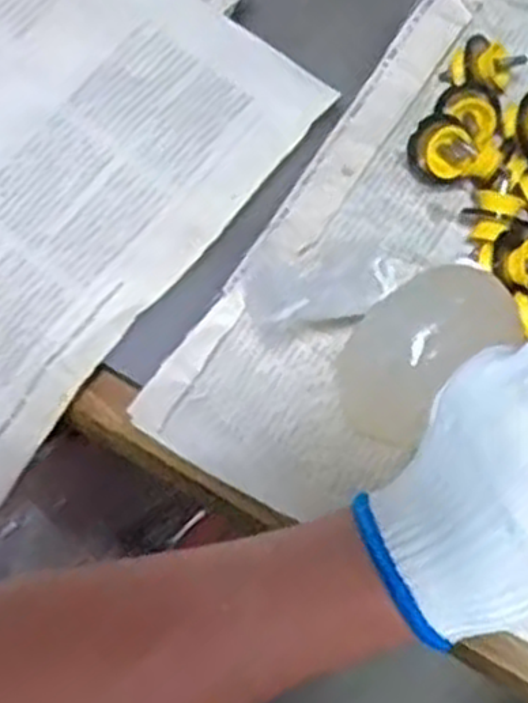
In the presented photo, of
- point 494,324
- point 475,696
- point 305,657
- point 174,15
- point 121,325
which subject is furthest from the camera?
point 475,696

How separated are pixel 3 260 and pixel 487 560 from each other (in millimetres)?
278

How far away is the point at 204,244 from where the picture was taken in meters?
0.478

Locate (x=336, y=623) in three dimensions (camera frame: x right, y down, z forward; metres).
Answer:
(0.026, 0.097, 0.355)

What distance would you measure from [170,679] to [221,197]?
23.4cm

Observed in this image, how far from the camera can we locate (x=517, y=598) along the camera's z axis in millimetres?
342

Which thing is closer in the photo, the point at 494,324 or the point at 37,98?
the point at 494,324

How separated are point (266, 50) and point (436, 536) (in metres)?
0.278

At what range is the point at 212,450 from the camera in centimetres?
43.6

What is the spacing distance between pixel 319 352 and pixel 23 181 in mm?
174

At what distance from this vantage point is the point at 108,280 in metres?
0.479

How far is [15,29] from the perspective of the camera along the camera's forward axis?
51.5cm

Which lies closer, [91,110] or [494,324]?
[494,324]

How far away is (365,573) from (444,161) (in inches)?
8.42

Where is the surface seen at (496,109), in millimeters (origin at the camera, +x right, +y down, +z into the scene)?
(119, -124, 493)

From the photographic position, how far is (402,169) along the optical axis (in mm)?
494

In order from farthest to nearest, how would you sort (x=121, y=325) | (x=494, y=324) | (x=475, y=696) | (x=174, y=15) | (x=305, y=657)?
(x=475, y=696) > (x=174, y=15) > (x=121, y=325) > (x=494, y=324) > (x=305, y=657)

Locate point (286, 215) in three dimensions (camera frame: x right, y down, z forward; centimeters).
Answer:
(1.1, -6.7, 48.4)

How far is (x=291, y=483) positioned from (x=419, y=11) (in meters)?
0.266

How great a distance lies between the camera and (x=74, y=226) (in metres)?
0.490

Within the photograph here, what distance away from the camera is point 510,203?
45.7 cm

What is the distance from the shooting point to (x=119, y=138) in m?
0.503

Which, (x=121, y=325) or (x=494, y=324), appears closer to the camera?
(x=494, y=324)
